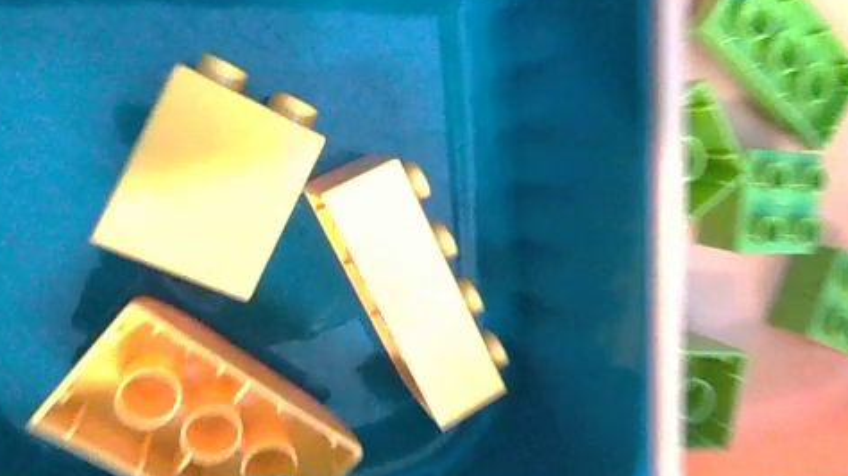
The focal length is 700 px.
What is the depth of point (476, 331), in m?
0.170
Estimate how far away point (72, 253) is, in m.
0.159
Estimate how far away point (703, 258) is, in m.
0.231
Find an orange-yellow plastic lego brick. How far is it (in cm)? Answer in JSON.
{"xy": [165, 405], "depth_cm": 15.4}
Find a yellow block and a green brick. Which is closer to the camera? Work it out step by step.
Yellow block: at (220, 163), depth ~ 14.0 cm
Green brick: at (757, 24), depth ~ 21.2 cm
Depths: 14.0 < 21.2
Closer: yellow block
